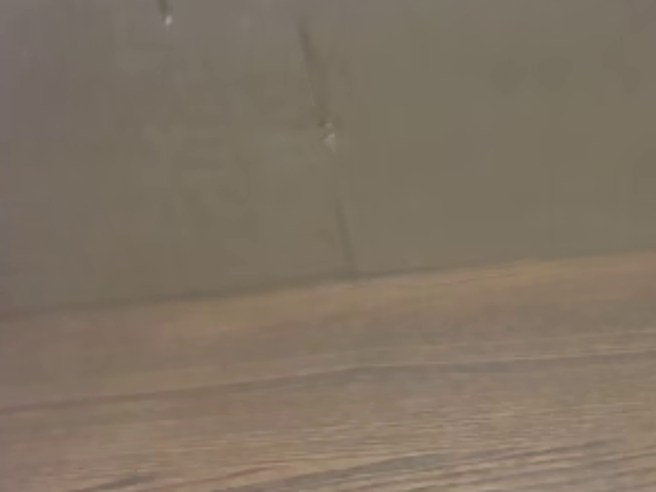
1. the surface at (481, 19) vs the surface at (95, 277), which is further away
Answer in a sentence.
Given the surface at (481, 19) and the surface at (95, 277), the farther one from the lens is the surface at (95, 277).
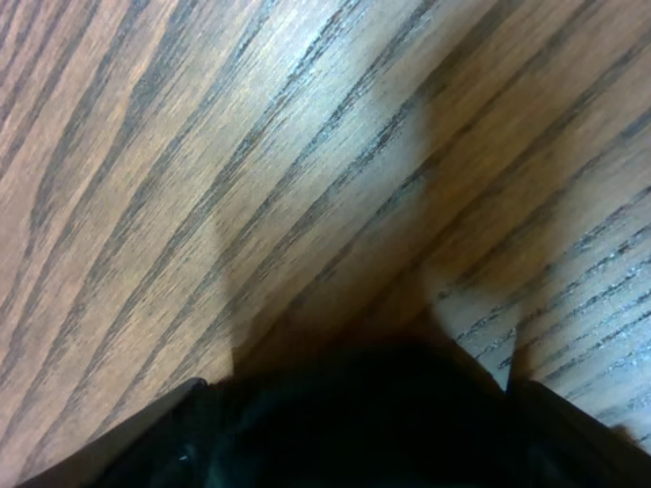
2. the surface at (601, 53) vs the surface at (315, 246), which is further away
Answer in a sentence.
Given the surface at (601, 53) and the surface at (315, 246), the farther one from the lens is the surface at (315, 246).
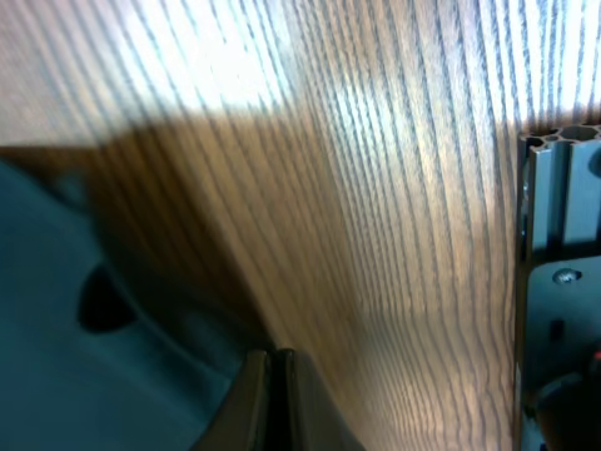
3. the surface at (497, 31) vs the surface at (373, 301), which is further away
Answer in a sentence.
Given the surface at (497, 31) and the surface at (373, 301), the farther one from the lens is the surface at (373, 301).
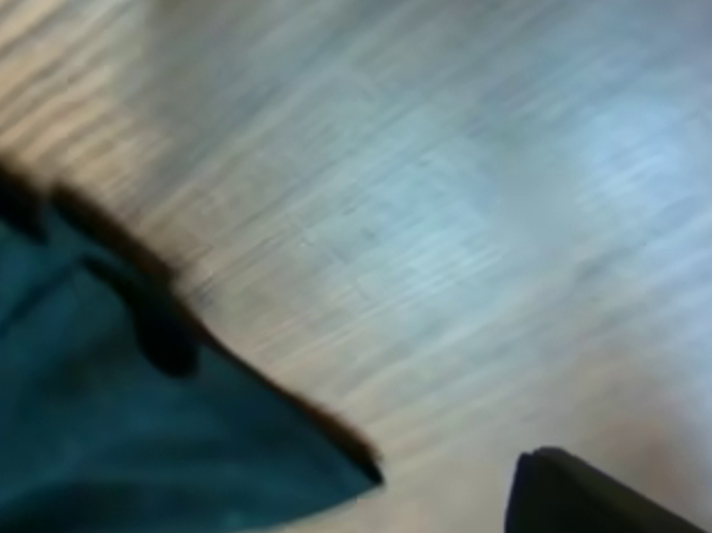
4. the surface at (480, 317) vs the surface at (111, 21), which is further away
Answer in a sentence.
Given the surface at (480, 317) and the surface at (111, 21), the farther one from the lens is the surface at (480, 317).
